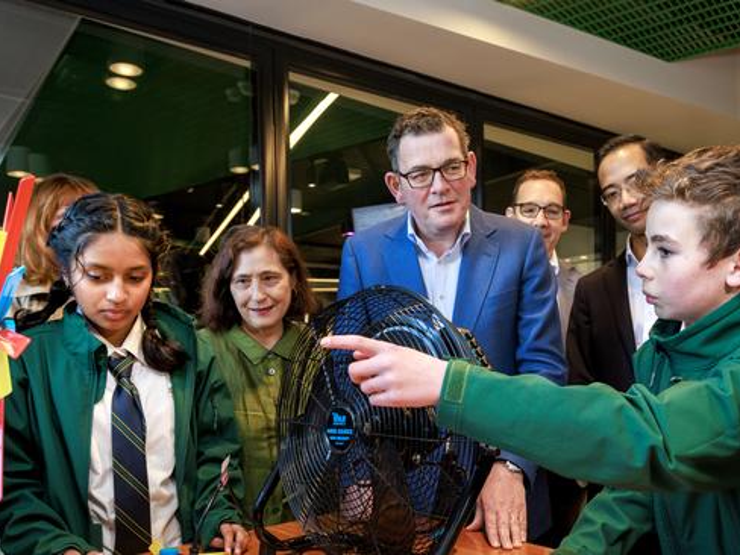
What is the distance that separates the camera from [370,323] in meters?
1.01

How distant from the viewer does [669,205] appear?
111 centimetres

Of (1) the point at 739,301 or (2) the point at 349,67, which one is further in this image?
(2) the point at 349,67

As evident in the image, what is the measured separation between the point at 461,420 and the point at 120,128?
2.52m

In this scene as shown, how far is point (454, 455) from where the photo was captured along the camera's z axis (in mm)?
961

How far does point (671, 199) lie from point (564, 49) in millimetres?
2694

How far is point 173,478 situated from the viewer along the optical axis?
1.59 meters

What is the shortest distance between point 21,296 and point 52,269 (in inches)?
4.8

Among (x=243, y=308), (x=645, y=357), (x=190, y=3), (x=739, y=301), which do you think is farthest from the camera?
(x=190, y=3)

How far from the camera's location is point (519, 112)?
4151mm

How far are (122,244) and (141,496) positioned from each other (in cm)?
52

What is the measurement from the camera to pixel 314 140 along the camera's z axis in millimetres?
3486

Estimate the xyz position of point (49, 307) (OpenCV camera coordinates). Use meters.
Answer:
(-0.72, 0.07, 1.71)

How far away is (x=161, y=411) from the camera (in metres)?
1.60

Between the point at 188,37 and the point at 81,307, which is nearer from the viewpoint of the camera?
the point at 81,307

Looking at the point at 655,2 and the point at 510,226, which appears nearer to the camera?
the point at 510,226

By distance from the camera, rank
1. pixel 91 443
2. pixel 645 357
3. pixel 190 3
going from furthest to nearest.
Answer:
pixel 190 3, pixel 91 443, pixel 645 357

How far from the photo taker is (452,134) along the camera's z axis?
168 centimetres

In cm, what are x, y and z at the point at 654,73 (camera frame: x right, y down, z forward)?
(154, -111, 395)

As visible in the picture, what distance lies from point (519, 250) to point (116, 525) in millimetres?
1013

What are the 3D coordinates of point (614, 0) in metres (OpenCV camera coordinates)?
(1.10, -1.25, 3.29)

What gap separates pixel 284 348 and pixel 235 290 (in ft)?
0.72

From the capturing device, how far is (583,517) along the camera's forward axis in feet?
4.00
